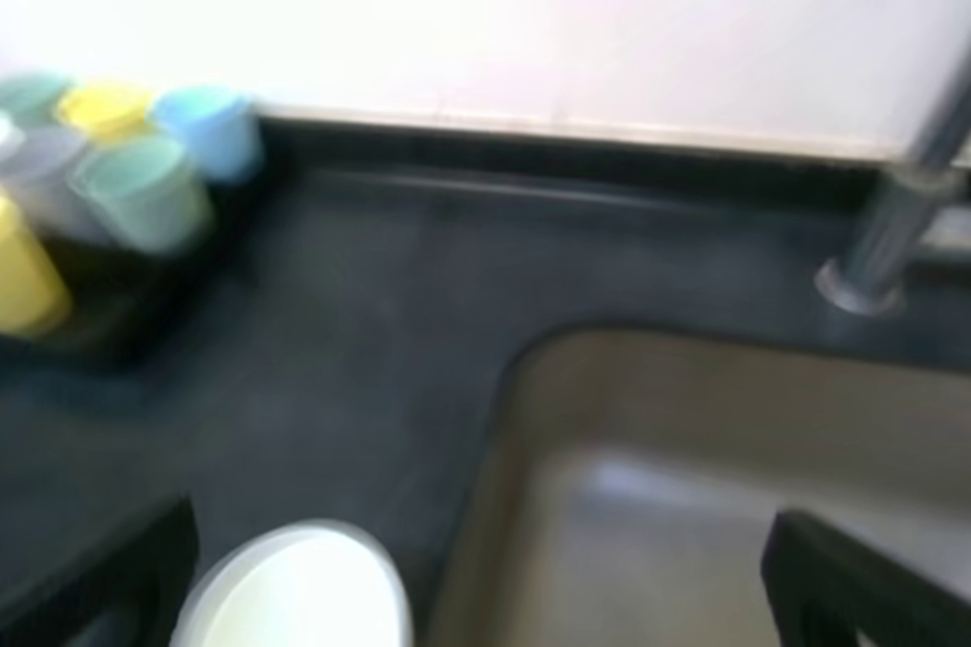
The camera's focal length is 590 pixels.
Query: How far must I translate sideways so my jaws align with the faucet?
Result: 9.0in to the right, roughly.
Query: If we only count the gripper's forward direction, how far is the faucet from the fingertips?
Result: The faucet is 10.7in ahead.
